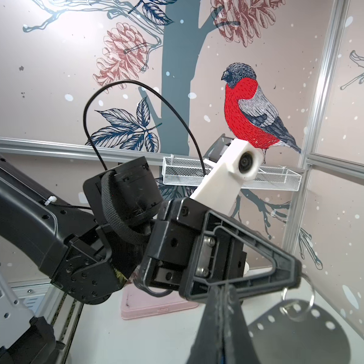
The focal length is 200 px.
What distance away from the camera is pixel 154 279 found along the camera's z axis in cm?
16.0

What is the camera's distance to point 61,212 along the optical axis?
26.3 cm

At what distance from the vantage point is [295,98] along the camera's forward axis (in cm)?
66.3

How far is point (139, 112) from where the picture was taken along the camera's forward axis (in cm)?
61.0

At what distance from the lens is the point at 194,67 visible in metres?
0.599

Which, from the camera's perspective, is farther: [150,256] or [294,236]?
[294,236]

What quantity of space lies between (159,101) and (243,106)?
26.6cm

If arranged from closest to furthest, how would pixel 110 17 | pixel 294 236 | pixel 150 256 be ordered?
pixel 150 256 < pixel 110 17 < pixel 294 236

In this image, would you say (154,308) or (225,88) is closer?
(154,308)

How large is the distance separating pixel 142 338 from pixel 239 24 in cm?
82.7

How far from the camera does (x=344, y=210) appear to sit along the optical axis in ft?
1.903

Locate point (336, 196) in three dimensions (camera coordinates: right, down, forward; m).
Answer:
(0.524, 0.048, 0.609)

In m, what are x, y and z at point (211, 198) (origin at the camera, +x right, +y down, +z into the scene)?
(0.030, 0.015, 0.197)

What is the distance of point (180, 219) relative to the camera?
158 millimetres

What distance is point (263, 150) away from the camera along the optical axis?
0.697 m

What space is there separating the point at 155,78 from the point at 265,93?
35.7 cm

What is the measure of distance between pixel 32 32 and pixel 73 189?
1.156 ft
